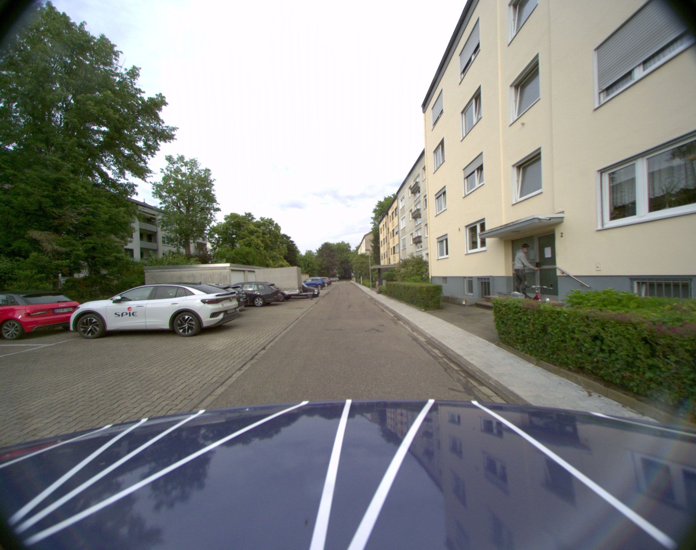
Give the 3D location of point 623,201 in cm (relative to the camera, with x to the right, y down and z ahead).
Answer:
(611, -169, 544)

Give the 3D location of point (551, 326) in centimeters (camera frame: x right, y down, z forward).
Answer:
(273, 66, 330)

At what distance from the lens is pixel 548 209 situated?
7000 mm

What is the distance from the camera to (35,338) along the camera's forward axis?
25.7 ft

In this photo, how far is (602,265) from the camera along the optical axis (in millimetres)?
5506

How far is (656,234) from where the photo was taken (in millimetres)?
4541

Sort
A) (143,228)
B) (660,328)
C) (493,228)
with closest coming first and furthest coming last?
(660,328) < (493,228) < (143,228)

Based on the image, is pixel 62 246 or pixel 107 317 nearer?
pixel 107 317

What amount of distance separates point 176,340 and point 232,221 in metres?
44.2

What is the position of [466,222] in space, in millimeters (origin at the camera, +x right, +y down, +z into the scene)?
(5561, -2628, 11584)

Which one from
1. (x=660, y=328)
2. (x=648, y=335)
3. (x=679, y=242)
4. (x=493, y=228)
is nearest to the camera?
(x=648, y=335)

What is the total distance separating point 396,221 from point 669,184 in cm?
3282

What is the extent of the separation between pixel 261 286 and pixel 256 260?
23.4 meters

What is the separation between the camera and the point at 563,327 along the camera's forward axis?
316 cm

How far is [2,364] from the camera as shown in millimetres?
5559

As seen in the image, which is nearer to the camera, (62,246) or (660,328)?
(660,328)

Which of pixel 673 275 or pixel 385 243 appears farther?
pixel 385 243

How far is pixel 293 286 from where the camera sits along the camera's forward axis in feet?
57.7

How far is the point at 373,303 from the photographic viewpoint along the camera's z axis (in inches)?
608

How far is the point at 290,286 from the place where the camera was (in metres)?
17.6

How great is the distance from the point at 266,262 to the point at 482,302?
35.7m

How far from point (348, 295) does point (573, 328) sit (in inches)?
746

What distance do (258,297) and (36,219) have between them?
10554 mm
